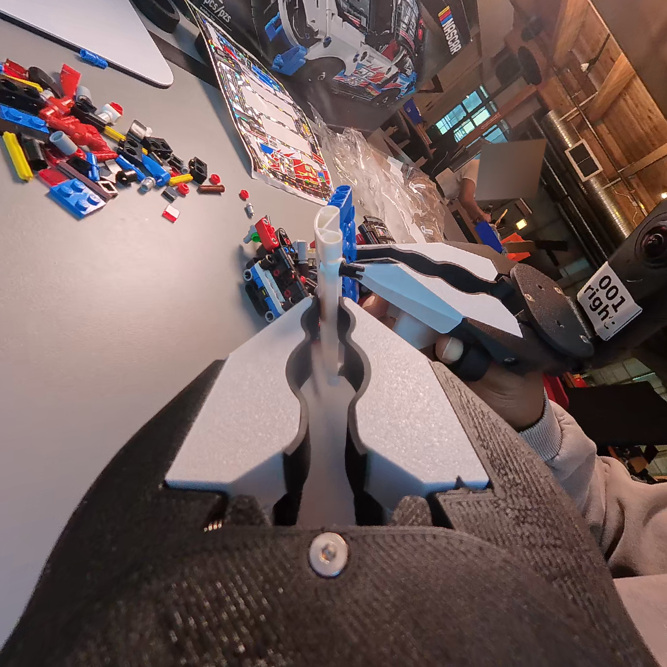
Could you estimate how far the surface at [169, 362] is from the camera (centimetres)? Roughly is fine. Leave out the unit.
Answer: 16
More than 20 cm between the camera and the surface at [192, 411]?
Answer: no
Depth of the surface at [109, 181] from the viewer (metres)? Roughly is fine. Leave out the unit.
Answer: 0.17
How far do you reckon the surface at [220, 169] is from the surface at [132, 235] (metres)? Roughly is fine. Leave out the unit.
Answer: 0.13
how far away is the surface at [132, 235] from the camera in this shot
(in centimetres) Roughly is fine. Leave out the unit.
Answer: 17
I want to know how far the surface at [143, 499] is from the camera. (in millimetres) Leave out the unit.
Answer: 61
